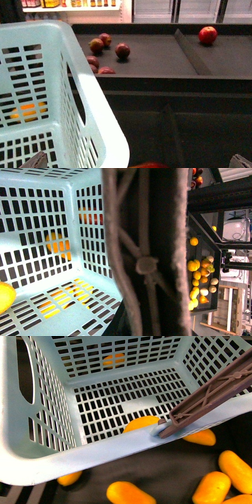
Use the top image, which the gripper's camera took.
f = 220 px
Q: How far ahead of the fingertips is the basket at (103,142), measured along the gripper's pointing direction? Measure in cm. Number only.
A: 6.7
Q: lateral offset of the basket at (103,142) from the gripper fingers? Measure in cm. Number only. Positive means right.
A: -2.2
